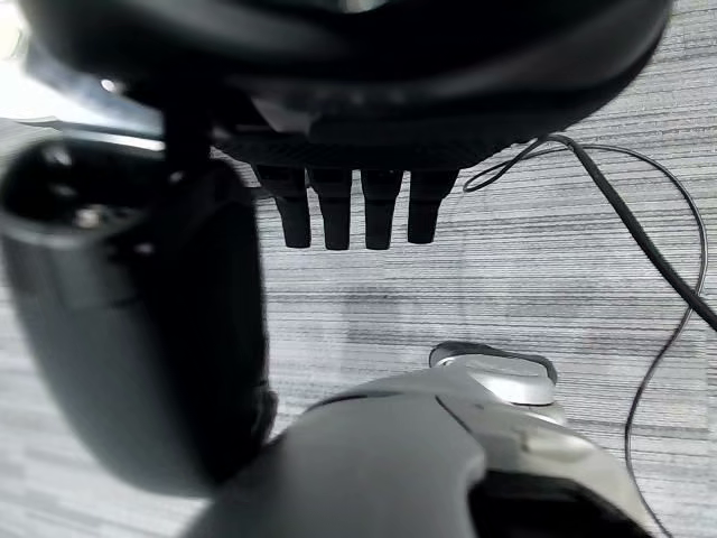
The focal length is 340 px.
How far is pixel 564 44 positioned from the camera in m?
0.052

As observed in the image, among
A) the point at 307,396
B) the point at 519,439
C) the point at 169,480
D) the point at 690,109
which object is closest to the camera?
the point at 169,480

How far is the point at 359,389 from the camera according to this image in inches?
6.52

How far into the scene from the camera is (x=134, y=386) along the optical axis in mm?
71

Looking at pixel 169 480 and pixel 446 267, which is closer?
pixel 169 480

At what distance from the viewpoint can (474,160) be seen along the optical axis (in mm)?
99

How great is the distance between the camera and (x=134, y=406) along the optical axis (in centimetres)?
7.3

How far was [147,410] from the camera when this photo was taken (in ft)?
0.244

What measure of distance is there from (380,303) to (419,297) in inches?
3.24

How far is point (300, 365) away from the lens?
770 mm

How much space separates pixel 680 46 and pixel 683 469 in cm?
69.1

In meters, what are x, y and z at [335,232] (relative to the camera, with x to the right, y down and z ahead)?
(-0.011, -0.023, 0.162)

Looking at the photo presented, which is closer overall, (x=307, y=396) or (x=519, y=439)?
(x=519, y=439)

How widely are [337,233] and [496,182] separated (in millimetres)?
561

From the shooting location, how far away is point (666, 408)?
553 millimetres

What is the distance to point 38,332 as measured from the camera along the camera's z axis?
6.5 centimetres

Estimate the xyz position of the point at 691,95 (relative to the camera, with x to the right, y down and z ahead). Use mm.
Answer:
(538, -297, 533)

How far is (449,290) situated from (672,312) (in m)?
0.352

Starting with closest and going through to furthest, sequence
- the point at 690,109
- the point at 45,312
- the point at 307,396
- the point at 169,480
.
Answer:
1. the point at 45,312
2. the point at 169,480
3. the point at 690,109
4. the point at 307,396

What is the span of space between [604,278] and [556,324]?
0.357 ft

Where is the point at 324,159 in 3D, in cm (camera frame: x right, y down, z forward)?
(-0.8, -2.7, 7.6)

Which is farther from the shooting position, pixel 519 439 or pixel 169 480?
pixel 519 439

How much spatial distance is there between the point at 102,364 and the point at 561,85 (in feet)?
0.339
